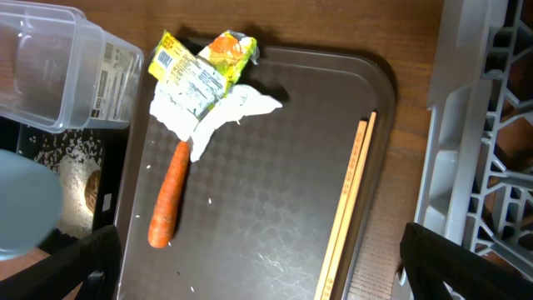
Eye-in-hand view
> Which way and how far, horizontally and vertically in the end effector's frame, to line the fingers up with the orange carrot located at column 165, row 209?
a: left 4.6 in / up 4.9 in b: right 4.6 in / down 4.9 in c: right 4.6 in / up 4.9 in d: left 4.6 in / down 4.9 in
d
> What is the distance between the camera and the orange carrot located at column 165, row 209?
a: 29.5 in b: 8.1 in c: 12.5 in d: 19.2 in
c
